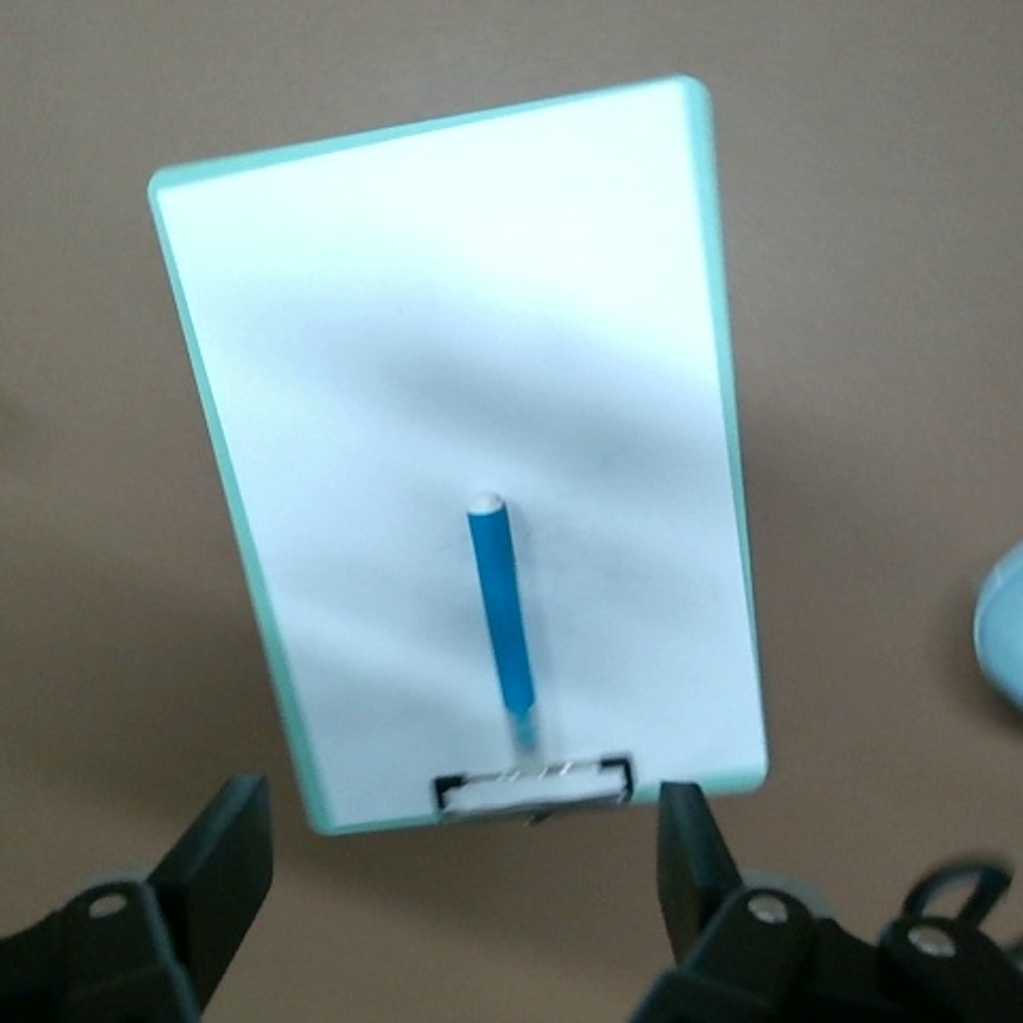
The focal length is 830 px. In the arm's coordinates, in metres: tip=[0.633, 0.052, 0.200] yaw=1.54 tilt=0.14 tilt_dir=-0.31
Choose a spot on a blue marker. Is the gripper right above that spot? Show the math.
Blue marker: pixel (489, 523)
Spot straight below the gripper: (512, 541)
Gap right in the image ≈ -0.009 m
Gap up in the image ≈ 0.009 m
Image right, in the arm's axes = (cos(yaw), sin(yaw)) = (cos(1.54), sin(1.54)) = (0.031, 1.000)
Image up, in the arm's axes = (-sin(yaw), cos(yaw)) = (-1.000, 0.031)
Move = gap right × image right + gap up × image up = -0.009 × (0.031, 1.000) + 0.009 × (-1.000, 0.031) = (-0.009, -0.009) m
New position = tip + move = (0.633, 0.052) + (-0.009, -0.009) = (0.624, 0.043) m
Distance to move = √((-0.009)² + (-0.009)²) = 0.013 m
Lined up (within 0.02 m)? 0.013 < 0.02, so yes
